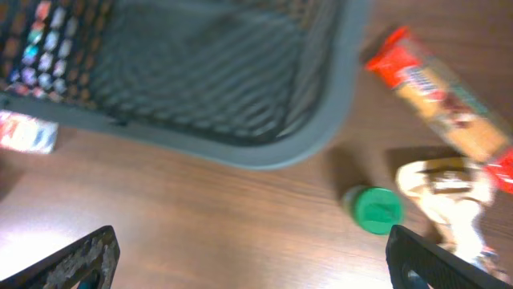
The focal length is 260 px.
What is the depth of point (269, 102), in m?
0.45
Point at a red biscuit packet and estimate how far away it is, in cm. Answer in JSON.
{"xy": [437, 89], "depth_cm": 41.7}
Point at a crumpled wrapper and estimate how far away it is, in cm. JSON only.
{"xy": [449, 193], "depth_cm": 40.4}
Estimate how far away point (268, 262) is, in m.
0.45
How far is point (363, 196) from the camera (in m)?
0.36
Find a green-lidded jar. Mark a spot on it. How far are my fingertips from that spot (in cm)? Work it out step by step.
Where the fingertips would meet: at (253, 239), depth: about 9.5 cm
Green-lidded jar: at (377, 210), depth: about 36.1 cm
Ahead = object depth - fingertip depth = 36.1 - 9.5 = 26.6 cm
Right of the fingertips: about 17.2 cm
Down from the fingertips: about 5.8 cm
Distance = sqrt(ahead^2 + right^2 + down^2) = sqrt(26.6^2 + 17.2^2 + 5.8^2) = 32.2 cm
